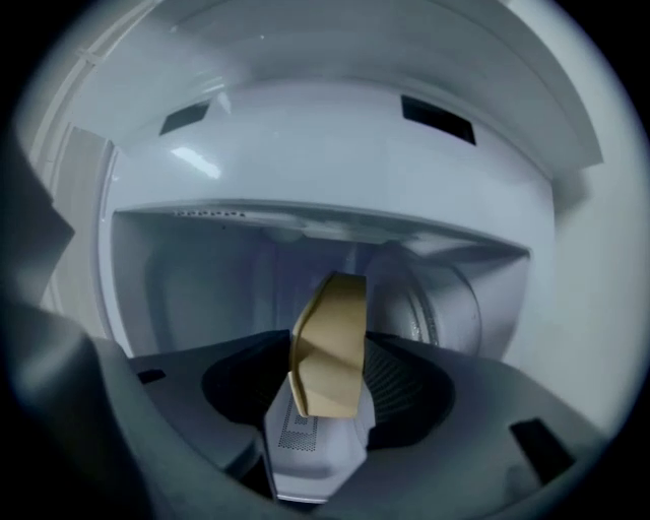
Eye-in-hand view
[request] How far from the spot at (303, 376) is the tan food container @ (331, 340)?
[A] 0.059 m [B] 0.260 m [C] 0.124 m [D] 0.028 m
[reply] D
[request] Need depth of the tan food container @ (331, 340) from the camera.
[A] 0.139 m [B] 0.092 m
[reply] B
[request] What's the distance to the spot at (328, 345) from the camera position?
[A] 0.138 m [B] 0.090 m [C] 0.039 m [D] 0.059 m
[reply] B
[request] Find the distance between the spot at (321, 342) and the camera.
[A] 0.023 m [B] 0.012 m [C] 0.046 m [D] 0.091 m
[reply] D
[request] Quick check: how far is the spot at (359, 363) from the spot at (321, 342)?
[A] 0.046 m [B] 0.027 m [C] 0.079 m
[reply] B
